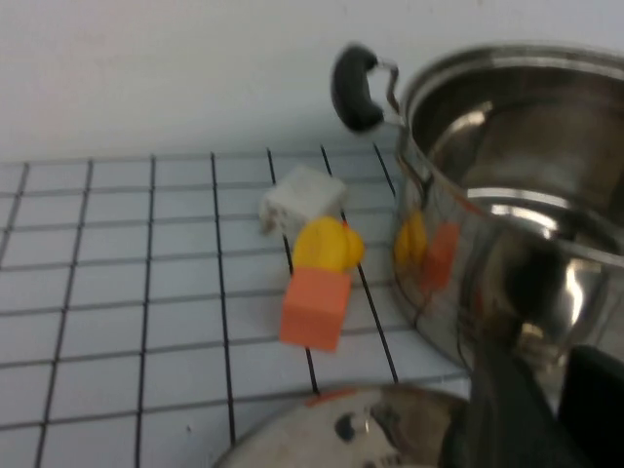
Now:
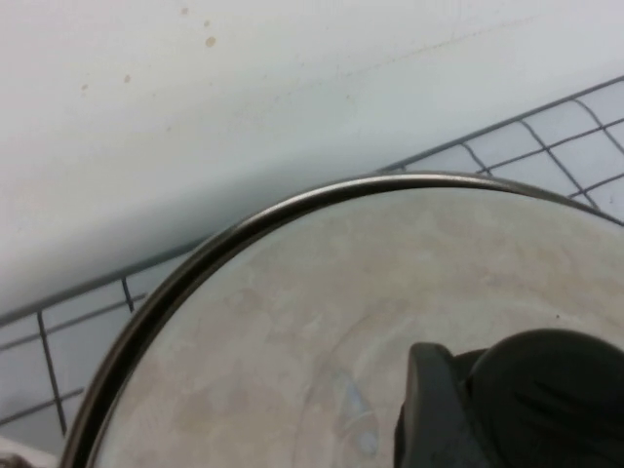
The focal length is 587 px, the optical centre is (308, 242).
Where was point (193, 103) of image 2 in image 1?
[455, 44]
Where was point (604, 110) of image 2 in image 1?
out of view
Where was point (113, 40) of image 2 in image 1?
out of view
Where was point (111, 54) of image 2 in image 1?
out of view
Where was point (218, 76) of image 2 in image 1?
[476, 29]
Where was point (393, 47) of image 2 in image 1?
[583, 43]
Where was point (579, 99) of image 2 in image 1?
out of view
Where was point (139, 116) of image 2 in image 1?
[424, 43]
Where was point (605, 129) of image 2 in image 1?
out of view
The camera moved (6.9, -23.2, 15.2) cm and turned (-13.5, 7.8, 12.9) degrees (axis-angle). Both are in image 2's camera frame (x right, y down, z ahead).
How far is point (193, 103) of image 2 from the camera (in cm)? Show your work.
Same point in image 1: (455, 44)
Lens distortion: small
Without the rotation = (455, 44) rotated by (13.5, -7.8, -12.9) degrees = (317, -143)
Parallax in y = -143 - 103 = -246 px
Pixels from centre = -143 - 242 = -385 px
Depth = (focal length · move down - pixels from centre · move ahead) / parallax = (587 · (-23.2) - (-385) · 15.2) / (-246) = (-13618.4 - (-5852)) / (-246) = -7766.4 / (-246) = 31.6 cm
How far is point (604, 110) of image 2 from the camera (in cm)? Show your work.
Same point in image 1: out of view, so can't triangulate
Depth by eye ≈ 46.0 cm
